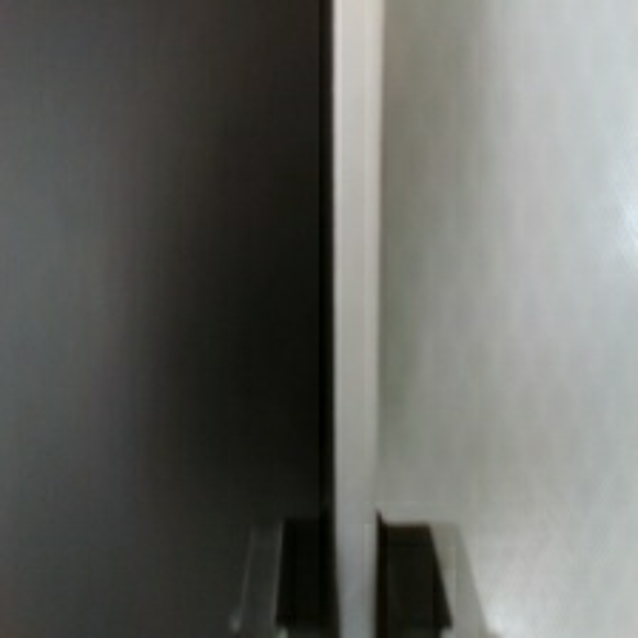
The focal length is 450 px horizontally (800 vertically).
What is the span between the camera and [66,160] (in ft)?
0.351

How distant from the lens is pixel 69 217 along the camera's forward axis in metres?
0.109

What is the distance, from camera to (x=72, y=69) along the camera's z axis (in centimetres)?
10.4

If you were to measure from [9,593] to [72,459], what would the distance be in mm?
31

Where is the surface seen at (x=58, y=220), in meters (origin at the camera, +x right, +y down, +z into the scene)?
(-0.064, -0.013, 0.109)

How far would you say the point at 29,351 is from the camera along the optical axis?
113 millimetres

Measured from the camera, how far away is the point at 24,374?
0.375ft

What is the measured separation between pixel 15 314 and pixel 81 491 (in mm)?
30

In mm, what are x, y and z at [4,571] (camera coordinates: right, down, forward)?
(-87, 39, 122)

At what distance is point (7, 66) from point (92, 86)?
20 millimetres

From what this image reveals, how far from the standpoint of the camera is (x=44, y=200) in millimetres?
108

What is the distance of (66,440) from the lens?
0.383 ft

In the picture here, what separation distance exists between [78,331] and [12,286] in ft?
0.054

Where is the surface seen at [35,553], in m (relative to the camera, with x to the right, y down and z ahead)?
(-0.078, 0.036, 0.121)

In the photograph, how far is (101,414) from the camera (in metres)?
0.116

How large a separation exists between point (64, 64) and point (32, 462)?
58mm

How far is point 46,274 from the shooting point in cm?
11.1

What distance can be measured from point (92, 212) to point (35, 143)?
0.60 inches
